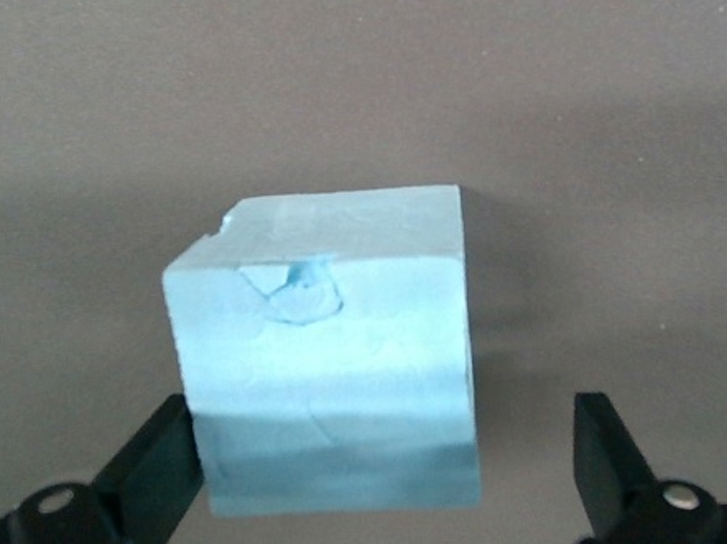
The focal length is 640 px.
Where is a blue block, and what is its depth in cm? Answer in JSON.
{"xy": [318, 313], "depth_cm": 12.8}
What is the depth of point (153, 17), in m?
0.17
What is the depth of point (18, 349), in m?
0.19
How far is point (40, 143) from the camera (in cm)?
17.7
